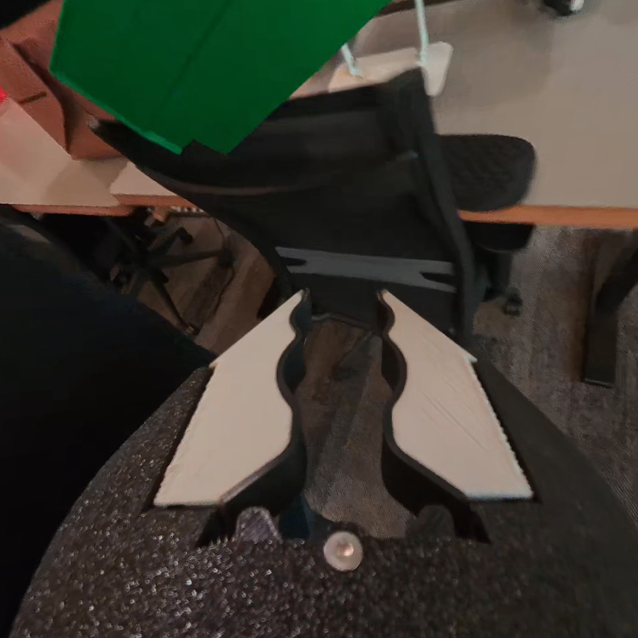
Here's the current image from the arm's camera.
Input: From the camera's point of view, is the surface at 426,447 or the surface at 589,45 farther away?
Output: The surface at 589,45.
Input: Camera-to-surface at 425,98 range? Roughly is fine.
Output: 11 inches.
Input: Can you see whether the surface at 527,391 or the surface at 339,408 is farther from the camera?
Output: The surface at 339,408.
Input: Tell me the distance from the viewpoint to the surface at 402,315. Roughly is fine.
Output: 4 inches.
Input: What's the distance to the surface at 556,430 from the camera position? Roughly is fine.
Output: 3 inches.
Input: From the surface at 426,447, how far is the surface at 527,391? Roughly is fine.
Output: 45 inches.
